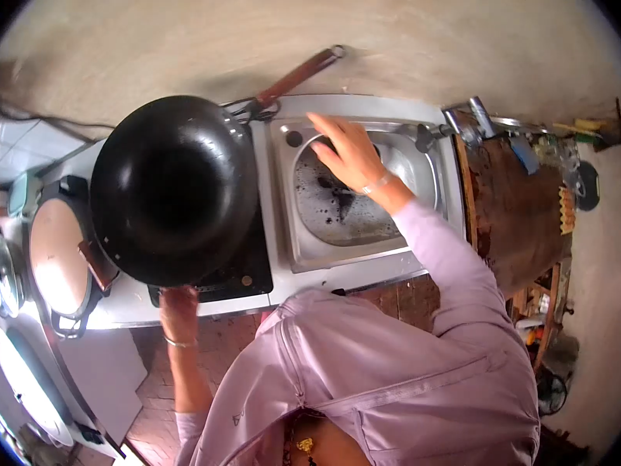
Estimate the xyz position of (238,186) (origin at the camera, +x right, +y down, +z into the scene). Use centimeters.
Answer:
(-13.5, -8.7, 43.0)

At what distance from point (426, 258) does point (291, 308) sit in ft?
1.10

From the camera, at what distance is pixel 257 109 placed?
343mm

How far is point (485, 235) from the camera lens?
670mm

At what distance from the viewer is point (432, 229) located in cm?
28.2

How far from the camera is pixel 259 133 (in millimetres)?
485

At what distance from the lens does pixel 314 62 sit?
0.33 metres

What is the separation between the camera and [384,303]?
1329 mm

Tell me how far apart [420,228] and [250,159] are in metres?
0.33

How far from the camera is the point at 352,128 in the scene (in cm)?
31.1

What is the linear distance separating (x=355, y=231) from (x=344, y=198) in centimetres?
9.8

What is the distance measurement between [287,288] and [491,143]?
2.876ft

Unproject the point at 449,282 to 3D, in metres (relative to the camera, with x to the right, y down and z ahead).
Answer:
(0.186, 0.066, 0.276)

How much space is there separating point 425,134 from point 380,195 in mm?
330

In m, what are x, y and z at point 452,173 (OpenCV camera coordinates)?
(0.428, -0.180, 0.616)

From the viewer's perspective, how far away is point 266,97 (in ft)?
1.10

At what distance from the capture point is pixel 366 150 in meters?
0.30
